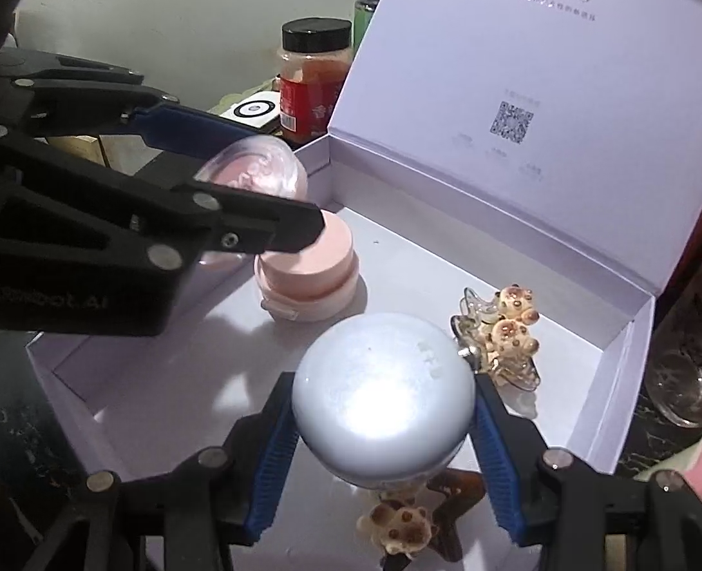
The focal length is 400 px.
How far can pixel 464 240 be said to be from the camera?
227mm

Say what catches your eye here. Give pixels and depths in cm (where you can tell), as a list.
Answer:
- white round compact (386,392): 9.3 cm
- clear bear hair clip (498,341)
- brown star clip (419,522): 11.6 cm
- pink puff case (309,270): 19.1 cm
- blush compact (254,171): 14.3 cm
- box (631,399): 12.6 cm

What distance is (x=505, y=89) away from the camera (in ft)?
0.594

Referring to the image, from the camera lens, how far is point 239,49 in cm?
44.8

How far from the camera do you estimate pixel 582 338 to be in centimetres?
20.6

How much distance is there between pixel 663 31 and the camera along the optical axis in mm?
124

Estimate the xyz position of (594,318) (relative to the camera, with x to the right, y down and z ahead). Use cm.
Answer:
(13.6, 1.9, 19.3)

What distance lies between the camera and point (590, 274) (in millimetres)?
179

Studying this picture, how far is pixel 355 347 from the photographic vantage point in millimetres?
104

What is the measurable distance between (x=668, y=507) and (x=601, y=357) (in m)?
0.171

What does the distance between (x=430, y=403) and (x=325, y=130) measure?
0.287 meters

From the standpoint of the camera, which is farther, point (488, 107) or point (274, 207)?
point (488, 107)

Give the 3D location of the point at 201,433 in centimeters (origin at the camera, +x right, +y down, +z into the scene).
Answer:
(-7.5, 7.3, 17.7)

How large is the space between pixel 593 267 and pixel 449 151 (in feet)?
0.329

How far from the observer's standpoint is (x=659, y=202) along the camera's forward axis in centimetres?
14.8

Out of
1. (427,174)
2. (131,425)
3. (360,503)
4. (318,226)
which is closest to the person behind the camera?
(318,226)

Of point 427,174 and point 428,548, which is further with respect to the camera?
point 427,174

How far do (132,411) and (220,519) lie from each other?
0.150 m
